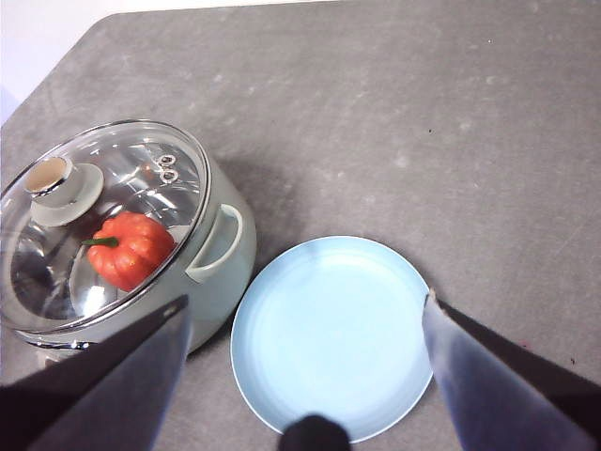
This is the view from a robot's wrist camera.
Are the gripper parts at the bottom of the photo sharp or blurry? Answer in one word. Blurry
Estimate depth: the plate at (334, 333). 0.417 m.
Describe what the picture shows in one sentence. On a grey surface, a pale pot with a clear lid and a small red-orange pumpkin on top stands next to an empty pale blue plate, with blurry dark gripper parts in the foreground.
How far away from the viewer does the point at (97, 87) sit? 0.794 m.
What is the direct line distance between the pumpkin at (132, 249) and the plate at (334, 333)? 0.212 m.
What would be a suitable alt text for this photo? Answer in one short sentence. A toy pumpkin rests on a pot's glass lid beside an empty light blue plate.
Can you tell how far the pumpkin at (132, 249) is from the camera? 0.409 m.
